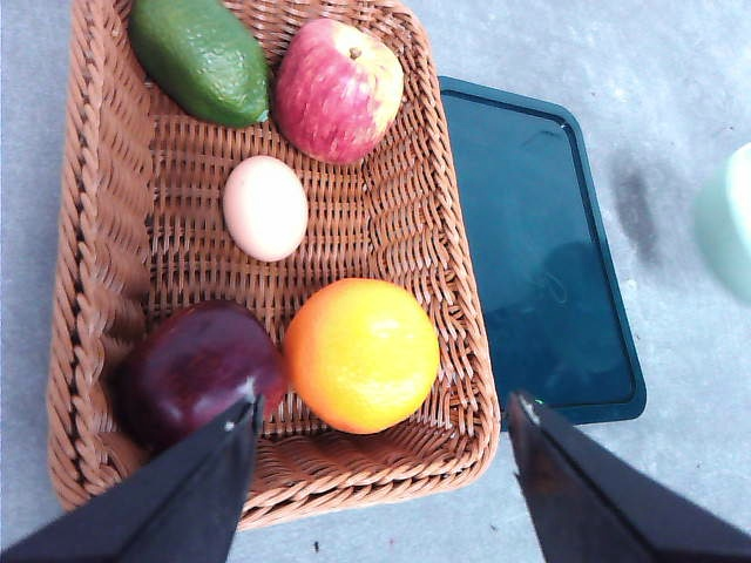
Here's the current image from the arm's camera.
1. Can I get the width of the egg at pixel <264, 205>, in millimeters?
42 mm
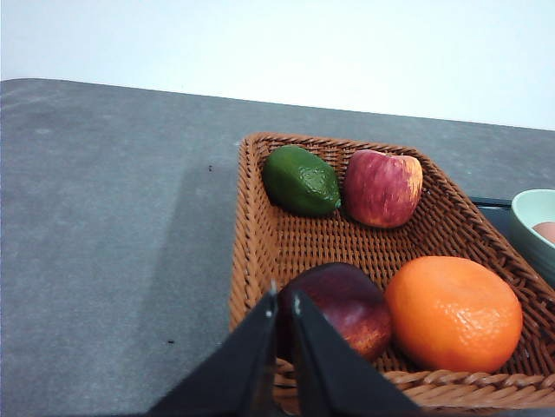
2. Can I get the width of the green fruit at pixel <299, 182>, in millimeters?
79 mm
